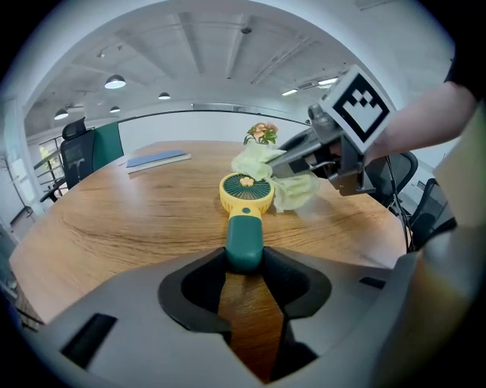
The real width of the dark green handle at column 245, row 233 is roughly 3.3 cm.
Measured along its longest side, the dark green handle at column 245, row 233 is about 5.3 cm.
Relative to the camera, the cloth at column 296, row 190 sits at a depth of 16.7 cm.
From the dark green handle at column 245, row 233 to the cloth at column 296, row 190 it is 10.9 cm.
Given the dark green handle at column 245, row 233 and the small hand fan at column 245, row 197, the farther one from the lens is the small hand fan.
